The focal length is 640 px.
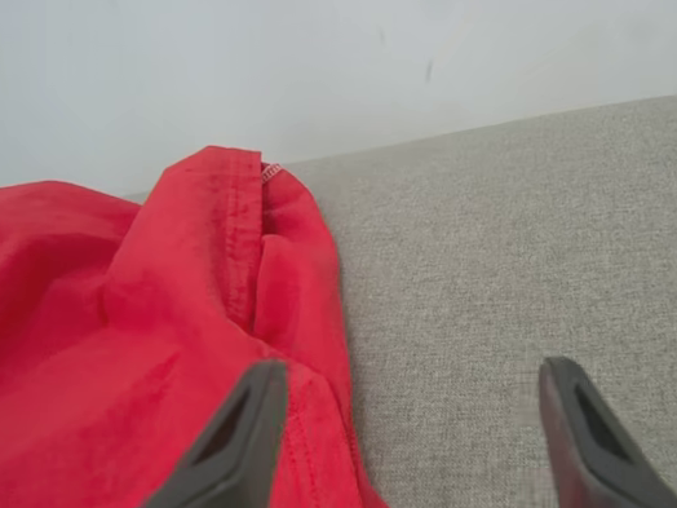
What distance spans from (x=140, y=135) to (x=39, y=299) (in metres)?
0.395

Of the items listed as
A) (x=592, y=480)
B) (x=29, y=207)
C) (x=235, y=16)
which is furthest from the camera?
(x=235, y=16)

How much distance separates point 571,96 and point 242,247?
13.84 inches

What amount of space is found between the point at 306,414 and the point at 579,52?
419 mm

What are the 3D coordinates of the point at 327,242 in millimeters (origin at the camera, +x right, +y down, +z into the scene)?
(-4, -5, 297)

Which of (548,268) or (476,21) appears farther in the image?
(476,21)

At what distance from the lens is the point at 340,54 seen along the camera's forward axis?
0.554 metres

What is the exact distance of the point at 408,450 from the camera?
191 millimetres

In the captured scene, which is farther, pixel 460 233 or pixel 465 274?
pixel 460 233

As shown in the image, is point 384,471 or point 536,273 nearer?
point 384,471

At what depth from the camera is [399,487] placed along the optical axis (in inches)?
7.16

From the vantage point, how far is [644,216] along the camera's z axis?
0.247m

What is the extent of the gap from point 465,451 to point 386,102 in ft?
1.399

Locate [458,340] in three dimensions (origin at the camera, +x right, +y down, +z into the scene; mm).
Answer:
(43, 31, 222)

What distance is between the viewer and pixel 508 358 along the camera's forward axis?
20.7cm

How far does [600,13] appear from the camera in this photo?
47.2 cm

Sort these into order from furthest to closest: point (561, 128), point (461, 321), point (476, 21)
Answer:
point (476, 21) → point (561, 128) → point (461, 321)

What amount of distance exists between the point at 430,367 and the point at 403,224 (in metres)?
0.104

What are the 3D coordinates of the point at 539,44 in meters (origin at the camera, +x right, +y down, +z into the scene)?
(0.160, -0.167, 0.499)

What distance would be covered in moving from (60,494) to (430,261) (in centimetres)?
16.0

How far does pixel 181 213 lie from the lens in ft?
0.940

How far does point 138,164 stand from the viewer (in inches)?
26.80

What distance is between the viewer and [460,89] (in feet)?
1.766
